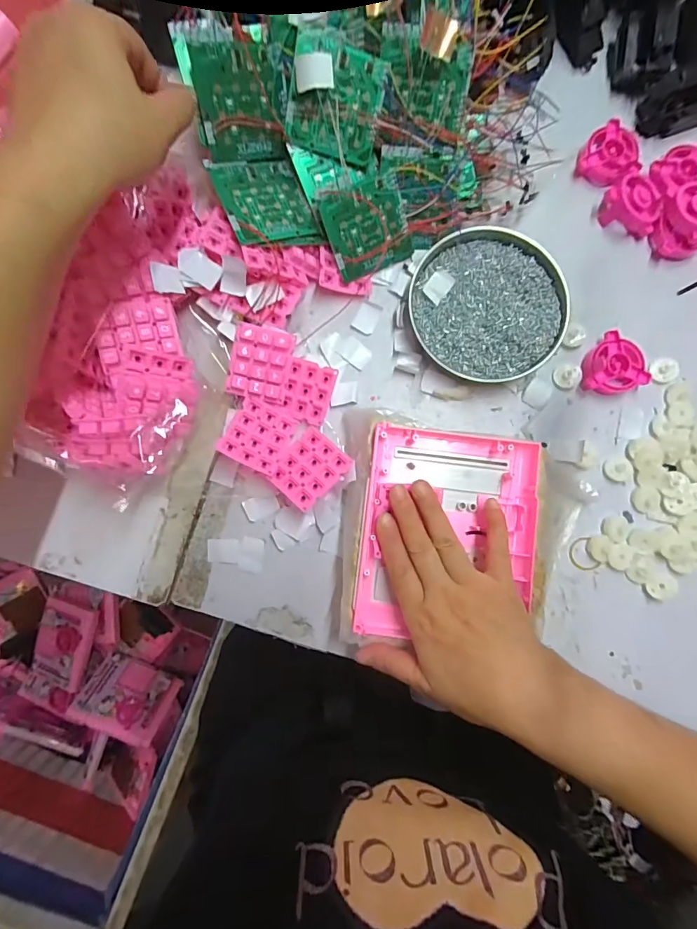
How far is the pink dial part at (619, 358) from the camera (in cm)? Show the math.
Edges: (581, 374), (650, 374)
True span ≈ 6.1 cm
Span in pixels = 650 − 581 = 69 px
Focal length ≈ 410 px
Distance from the camera = focal length × true span / span in pixels = 410 × 6.1 / 69 = 36.2 cm
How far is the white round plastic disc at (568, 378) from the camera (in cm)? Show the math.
Edges: (552, 376), (582, 376)
True span ≈ 2.7 cm
Span in pixels = 582 − 552 = 30 px
Distance from the camera = focal length × true span / span in pixels = 410 × 2.7 / 30 = 36.9 cm
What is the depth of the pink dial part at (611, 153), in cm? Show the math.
Edges: (609, 120), (609, 186)
True span ≈ 6.1 cm
Span in pixels = 186 − 120 = 66 px
Distance from the camera = focal length × true span / span in pixels = 410 × 6.1 / 66 = 37.9 cm
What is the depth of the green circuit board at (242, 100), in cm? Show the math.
Edges: (235, 37), (235, 162)
True span ≈ 9.4 cm
Span in pixels = 162 − 37 = 125 px
Distance from the camera = focal length × true span / span in pixels = 410 × 9.4 / 125 = 30.8 cm
